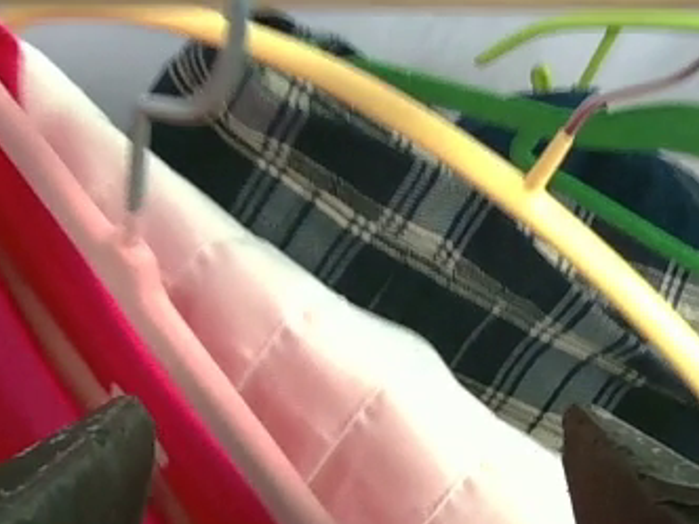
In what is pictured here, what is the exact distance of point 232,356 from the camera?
29.1cm

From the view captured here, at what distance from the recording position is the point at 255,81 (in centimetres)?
31.0

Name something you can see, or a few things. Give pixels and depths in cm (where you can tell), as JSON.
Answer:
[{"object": "pale yellow hanger", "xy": [540, 213]}, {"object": "skirt", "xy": [371, 230], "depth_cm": 34.6}]

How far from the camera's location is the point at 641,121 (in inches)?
11.69

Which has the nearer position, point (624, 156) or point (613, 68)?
point (624, 156)

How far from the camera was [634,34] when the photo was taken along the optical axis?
620mm

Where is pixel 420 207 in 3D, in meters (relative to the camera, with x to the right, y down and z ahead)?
(0.029, -0.022, 0.332)

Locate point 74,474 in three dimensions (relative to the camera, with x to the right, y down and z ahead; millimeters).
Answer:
(-36, 28, 106)

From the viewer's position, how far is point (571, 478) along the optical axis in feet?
0.469

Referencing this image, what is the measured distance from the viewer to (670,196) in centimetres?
41.9

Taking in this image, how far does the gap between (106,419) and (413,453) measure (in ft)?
0.544

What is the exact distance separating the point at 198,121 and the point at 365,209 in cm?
7.7

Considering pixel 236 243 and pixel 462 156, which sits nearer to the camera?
pixel 462 156

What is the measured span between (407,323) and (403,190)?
0.216 feet

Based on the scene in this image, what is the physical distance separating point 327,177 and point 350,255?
0.132 ft

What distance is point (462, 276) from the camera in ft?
1.123

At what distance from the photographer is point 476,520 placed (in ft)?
0.884

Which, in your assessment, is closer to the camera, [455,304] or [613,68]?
[455,304]
